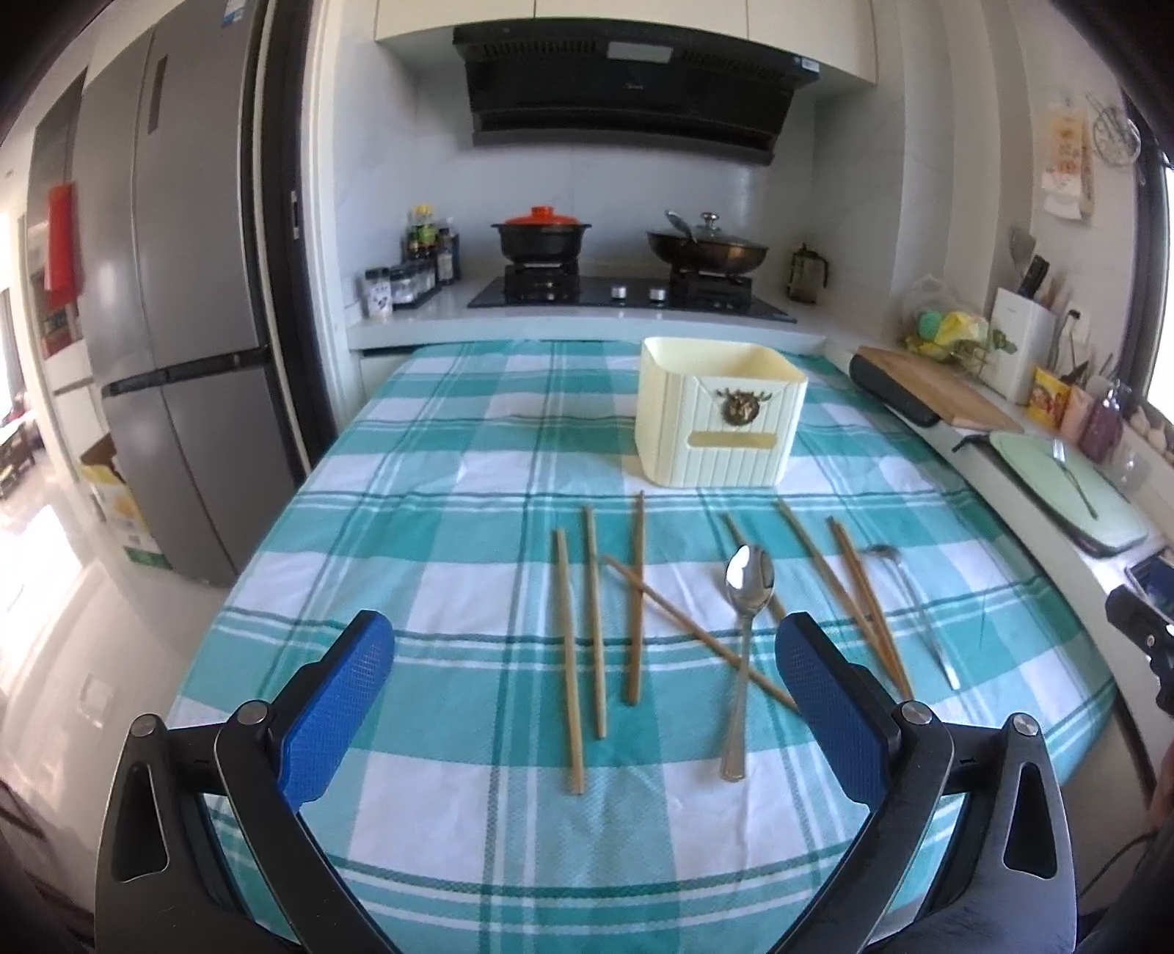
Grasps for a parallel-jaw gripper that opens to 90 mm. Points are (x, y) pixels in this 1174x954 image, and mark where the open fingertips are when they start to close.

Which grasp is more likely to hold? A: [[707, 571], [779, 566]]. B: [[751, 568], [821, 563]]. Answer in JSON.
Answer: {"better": "A", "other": "finger_hits_object"}

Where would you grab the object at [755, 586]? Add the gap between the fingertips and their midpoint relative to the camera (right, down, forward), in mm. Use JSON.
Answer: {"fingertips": [[707, 578], [787, 578]], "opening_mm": 71, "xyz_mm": [133, 75, 345]}

